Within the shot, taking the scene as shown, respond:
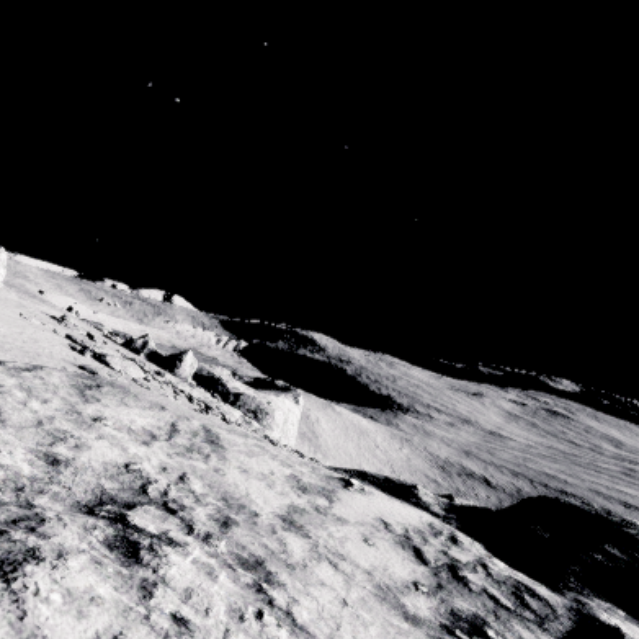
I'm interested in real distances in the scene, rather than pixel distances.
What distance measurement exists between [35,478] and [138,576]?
2.28 meters

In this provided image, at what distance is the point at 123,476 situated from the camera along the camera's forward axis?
24.1ft

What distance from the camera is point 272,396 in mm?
61233

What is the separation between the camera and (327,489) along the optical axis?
10.7 meters

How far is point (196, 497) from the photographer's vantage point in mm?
7659

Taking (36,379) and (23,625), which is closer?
(23,625)

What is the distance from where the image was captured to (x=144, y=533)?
5.74 m

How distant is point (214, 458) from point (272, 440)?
73.5ft

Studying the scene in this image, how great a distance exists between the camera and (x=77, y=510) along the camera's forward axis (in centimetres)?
592

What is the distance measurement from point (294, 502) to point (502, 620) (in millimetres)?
3614

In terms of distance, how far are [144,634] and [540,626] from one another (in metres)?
6.81

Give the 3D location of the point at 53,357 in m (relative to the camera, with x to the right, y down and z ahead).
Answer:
(-8.97, 1.29, 17.04)

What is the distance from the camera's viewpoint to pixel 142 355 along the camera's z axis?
40942 mm

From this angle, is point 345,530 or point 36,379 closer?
point 345,530

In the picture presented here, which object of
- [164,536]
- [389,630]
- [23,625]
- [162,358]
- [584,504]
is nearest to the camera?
[23,625]

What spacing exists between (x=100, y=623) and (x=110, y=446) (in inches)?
178

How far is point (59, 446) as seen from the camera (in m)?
7.37

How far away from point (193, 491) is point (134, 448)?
1384 mm

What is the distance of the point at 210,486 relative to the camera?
8274mm

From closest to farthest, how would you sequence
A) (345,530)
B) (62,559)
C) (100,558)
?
1. (62,559)
2. (100,558)
3. (345,530)

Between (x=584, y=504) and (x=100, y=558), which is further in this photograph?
(x=584, y=504)

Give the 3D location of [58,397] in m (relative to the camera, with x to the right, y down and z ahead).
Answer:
(-4.84, 1.46, 9.38)

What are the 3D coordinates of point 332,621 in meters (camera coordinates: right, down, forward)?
(0.13, 3.41, 5.95)
